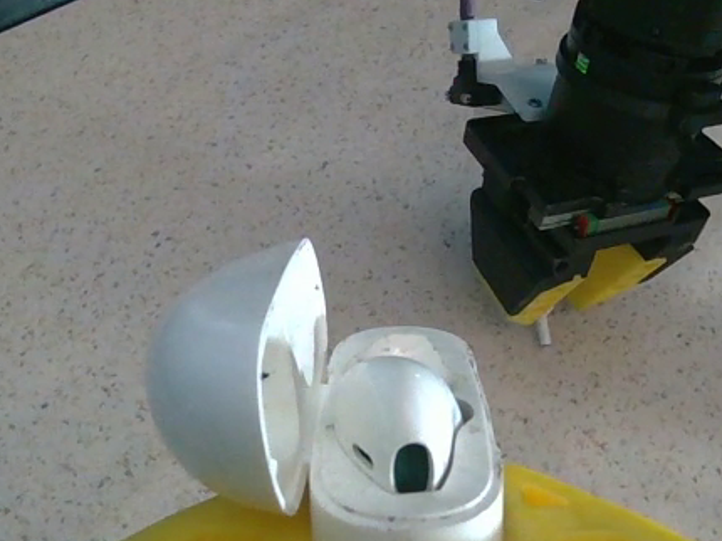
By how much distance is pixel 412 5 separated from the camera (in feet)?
1.709

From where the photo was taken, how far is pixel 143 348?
33.2 centimetres

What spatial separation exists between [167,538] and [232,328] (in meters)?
0.023

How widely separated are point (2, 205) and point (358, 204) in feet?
0.688

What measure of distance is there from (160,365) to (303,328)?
0.021 meters

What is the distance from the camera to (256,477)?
64 mm

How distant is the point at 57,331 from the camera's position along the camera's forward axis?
340mm

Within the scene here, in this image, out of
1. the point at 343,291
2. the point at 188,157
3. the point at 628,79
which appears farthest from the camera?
the point at 188,157

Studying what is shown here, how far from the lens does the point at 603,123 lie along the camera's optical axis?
0.748 feet

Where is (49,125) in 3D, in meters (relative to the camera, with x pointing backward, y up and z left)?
(-0.439, 0.096, 0.204)

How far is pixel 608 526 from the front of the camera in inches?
2.60

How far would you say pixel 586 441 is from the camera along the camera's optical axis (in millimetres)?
294

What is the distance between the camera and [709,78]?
0.696ft

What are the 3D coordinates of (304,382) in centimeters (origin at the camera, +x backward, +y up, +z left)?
(-7.7, -1.3, 0.6)

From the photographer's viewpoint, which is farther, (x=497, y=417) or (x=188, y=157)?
(x=188, y=157)

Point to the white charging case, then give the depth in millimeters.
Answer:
[403,518], 59 millimeters

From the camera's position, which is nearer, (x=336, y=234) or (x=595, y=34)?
(x=595, y=34)

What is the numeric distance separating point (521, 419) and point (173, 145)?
0.898 feet
